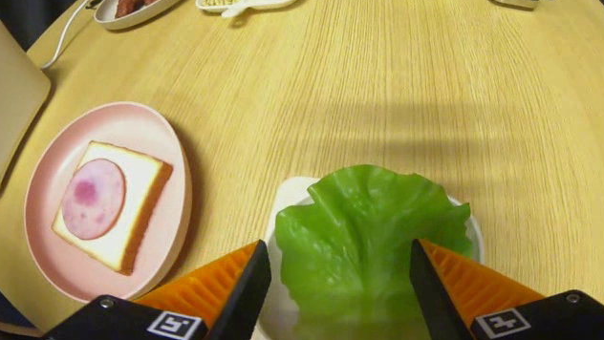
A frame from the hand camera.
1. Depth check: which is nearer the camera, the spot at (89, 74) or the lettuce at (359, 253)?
Going with the lettuce at (359, 253).
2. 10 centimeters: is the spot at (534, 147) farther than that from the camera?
yes
